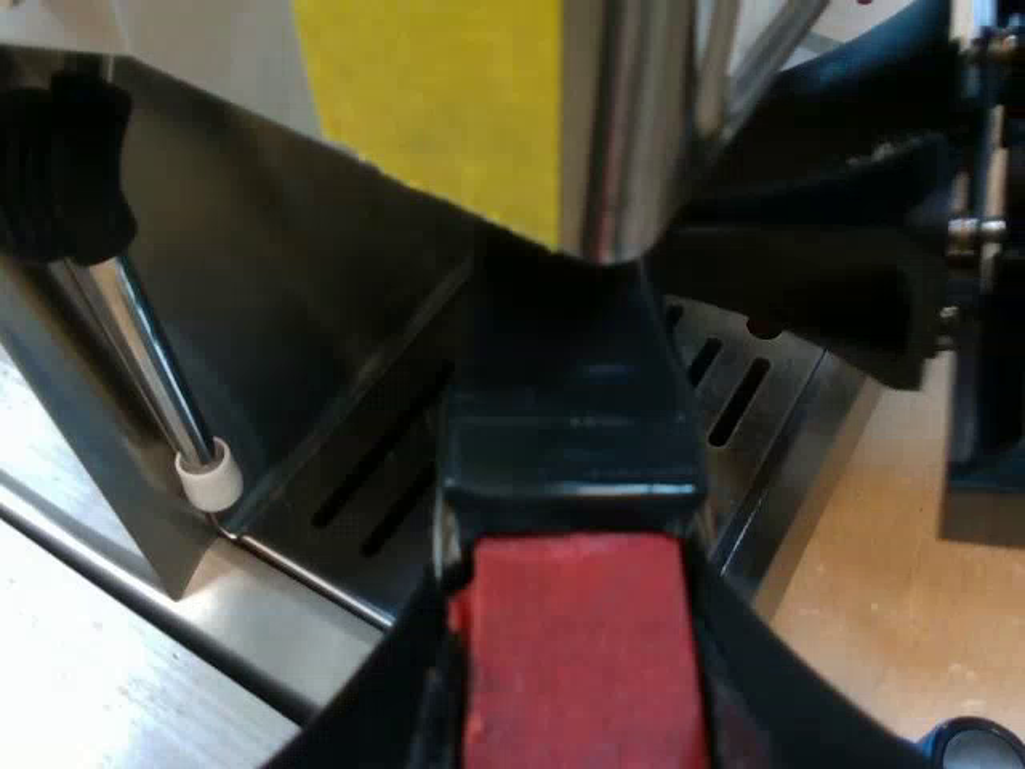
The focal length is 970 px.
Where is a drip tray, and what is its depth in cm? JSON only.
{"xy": [753, 385], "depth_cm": 29.6}
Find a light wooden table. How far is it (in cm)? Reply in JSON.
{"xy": [865, 595], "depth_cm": 31.3}
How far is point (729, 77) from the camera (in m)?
0.080
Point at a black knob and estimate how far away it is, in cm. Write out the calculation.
Location: (63, 161)
Edge pixels: (68, 72), (68, 258)
Size in pixels = 258 - 72 = 186 px
Real size ≈ 2.8 cm
Distance = focal length × real size / size in pixels = 970 × 2.8 / 186 = 14.6 cm
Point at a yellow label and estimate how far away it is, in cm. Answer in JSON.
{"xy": [449, 96], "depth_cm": 8.1}
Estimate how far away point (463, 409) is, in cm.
9.6
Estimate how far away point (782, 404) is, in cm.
28.9
